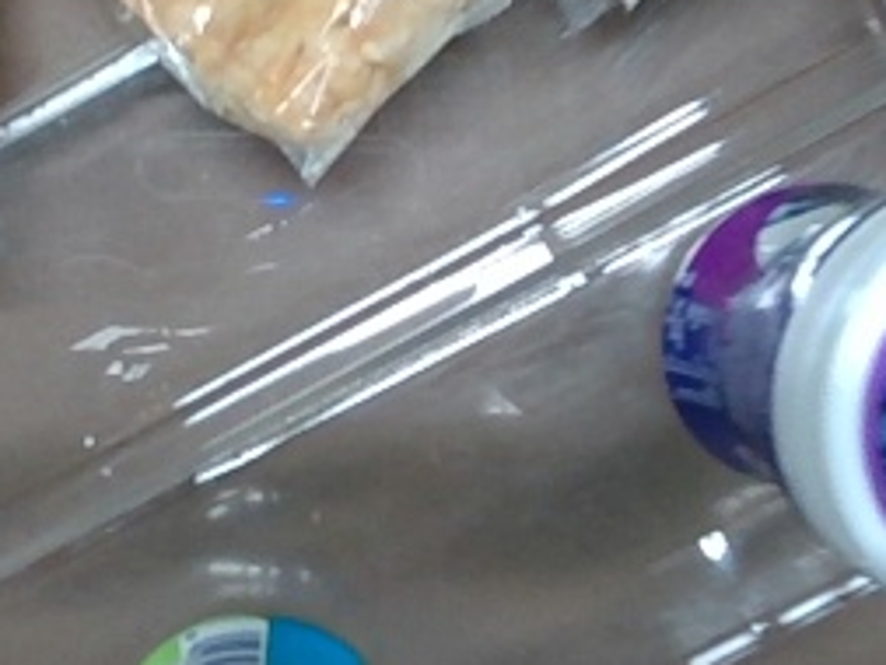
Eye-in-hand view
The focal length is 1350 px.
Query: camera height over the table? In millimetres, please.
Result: 324
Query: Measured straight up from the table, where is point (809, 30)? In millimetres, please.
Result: 0
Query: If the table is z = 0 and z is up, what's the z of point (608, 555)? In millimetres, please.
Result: 36
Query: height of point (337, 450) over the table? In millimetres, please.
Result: 55
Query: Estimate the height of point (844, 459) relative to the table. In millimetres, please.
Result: 172
